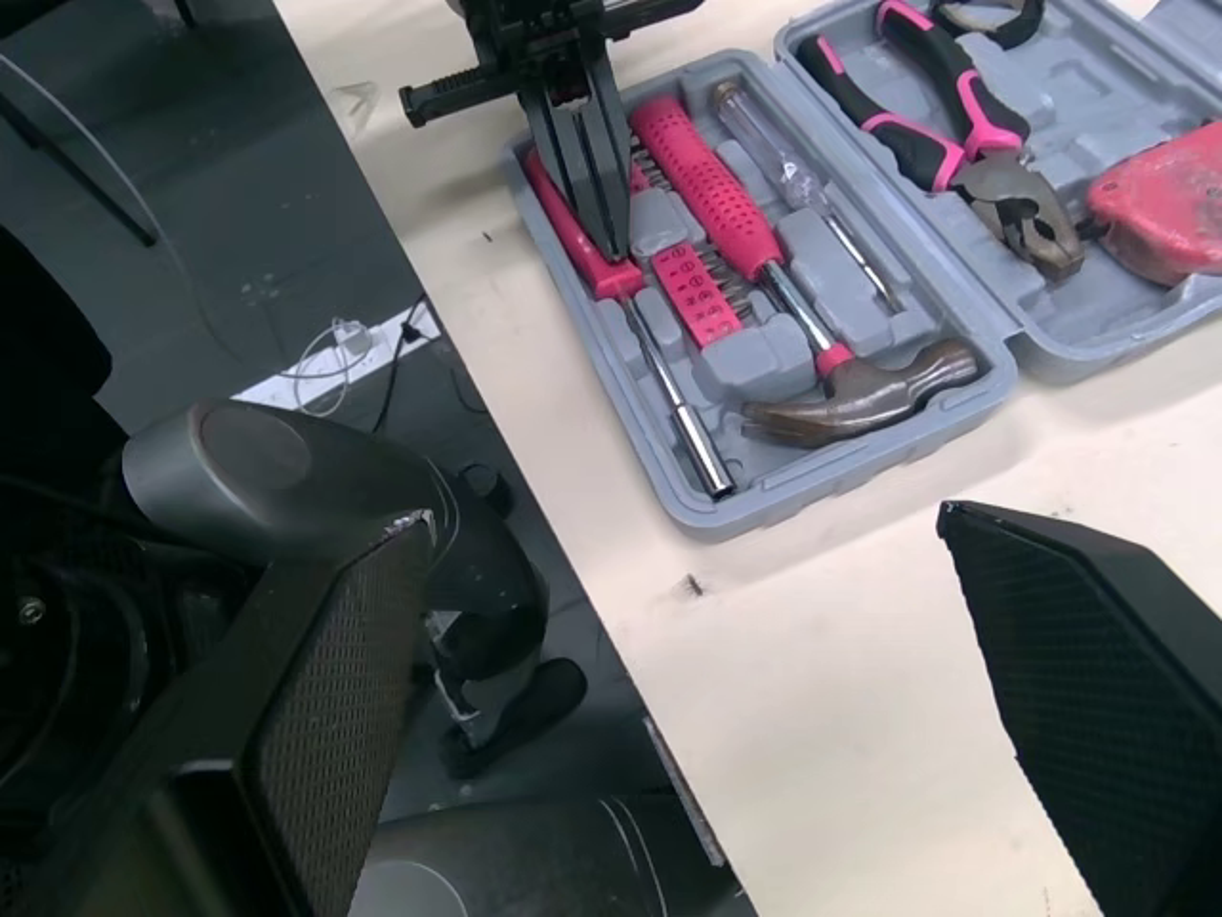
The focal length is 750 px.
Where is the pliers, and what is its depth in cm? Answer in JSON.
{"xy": [1012, 199], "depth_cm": 26.2}
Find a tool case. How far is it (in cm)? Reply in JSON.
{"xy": [1104, 85], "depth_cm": 29.1}
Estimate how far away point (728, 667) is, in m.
0.23
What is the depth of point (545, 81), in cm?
26.6
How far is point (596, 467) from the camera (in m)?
0.27
